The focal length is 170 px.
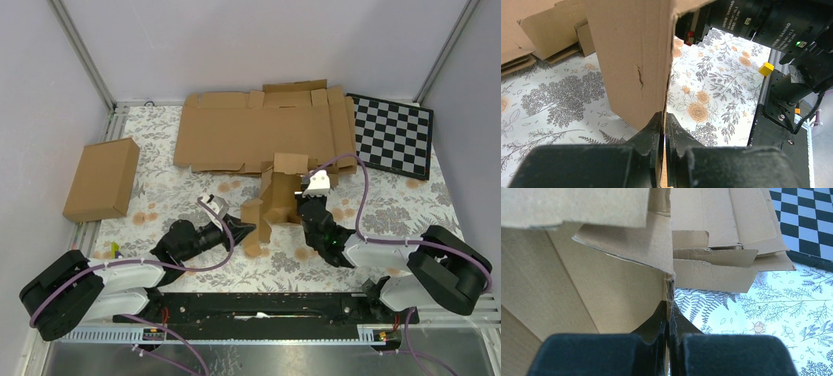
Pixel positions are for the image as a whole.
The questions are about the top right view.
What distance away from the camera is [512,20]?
306 millimetres

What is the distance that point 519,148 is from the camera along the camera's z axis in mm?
207

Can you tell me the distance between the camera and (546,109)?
0.24m

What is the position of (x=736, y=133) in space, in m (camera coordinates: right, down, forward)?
(0.130, 0.071, 0.319)

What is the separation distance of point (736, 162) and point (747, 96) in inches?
15.79

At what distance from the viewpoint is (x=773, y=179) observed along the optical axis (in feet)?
0.10

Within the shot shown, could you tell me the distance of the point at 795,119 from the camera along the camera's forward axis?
1.273ft

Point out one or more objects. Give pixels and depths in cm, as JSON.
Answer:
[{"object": "small yellow block", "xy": [766, 69], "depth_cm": 45.9}]

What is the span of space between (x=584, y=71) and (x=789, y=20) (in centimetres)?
30.3

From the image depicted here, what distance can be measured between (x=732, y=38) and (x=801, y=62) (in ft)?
0.79

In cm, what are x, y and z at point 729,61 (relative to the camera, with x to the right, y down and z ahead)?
(16.7, -9.3, 45.7)

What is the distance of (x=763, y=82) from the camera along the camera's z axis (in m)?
0.45

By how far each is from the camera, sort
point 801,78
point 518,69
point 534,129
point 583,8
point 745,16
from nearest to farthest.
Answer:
point 745,16, point 534,129, point 518,69, point 583,8, point 801,78

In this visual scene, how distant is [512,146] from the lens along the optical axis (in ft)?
0.68

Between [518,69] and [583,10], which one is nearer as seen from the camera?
[518,69]

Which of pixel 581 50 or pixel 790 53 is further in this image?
pixel 581 50

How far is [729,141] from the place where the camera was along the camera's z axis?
0.30m

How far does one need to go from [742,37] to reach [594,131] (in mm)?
234
